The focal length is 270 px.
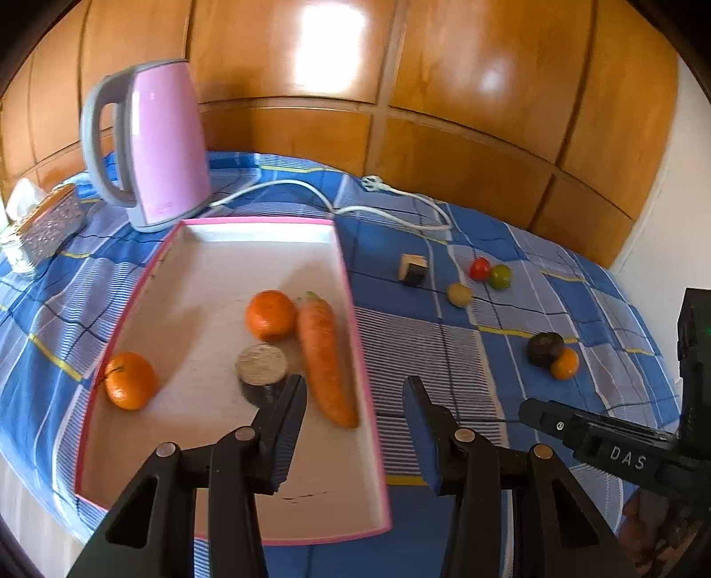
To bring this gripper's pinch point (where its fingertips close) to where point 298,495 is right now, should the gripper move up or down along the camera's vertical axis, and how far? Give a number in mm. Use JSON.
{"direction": "down", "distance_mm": 75}

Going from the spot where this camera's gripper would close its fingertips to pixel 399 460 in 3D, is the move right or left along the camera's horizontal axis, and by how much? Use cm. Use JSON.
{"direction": "right", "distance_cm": 3.1}

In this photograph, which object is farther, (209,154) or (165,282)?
(209,154)

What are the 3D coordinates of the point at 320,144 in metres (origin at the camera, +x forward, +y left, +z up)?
(0.432, 0.060, 0.301)

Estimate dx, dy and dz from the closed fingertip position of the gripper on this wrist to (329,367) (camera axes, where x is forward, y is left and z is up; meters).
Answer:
(0.045, 0.015, -0.003)

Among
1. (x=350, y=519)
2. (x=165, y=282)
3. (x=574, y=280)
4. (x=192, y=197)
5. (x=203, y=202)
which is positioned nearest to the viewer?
(x=350, y=519)

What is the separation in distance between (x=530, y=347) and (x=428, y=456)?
0.232 metres

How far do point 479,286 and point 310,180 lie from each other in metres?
0.332

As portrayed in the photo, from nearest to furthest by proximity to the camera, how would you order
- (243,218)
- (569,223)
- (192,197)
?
1. (243,218)
2. (192,197)
3. (569,223)

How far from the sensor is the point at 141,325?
0.182 metres

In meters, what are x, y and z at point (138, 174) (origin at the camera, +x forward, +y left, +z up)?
(0.233, 0.271, 0.171)

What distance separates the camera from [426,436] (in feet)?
0.262

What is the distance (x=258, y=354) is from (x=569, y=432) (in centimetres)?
20.0

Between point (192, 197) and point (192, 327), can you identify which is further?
point (192, 197)

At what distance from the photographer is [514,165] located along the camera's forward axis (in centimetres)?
42.1

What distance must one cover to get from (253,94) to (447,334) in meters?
0.504

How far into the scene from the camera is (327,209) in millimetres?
387

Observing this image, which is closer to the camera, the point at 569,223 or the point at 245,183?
the point at 245,183

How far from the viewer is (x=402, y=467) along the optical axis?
155 mm

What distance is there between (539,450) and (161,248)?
0.322 meters

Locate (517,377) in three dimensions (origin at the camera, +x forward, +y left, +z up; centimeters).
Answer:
(22.4, -15.9, -6.5)

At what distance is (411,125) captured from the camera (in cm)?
39.8

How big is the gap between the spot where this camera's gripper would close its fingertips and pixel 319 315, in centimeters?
7.7

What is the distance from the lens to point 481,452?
0.218 ft

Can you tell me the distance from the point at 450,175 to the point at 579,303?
1.091ft

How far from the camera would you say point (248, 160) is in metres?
0.424

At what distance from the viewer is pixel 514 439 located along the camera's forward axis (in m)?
0.175
